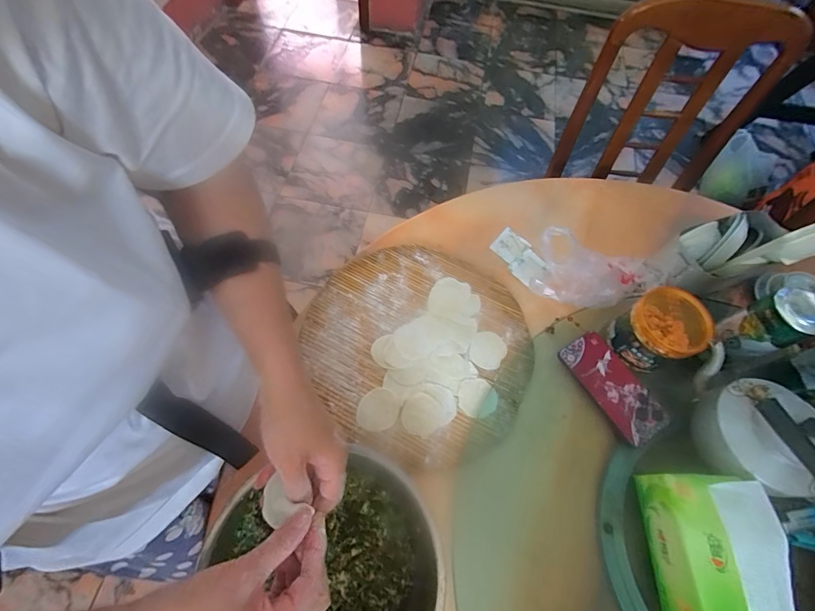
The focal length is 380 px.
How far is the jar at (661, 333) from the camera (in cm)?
55.6
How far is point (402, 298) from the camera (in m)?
0.584
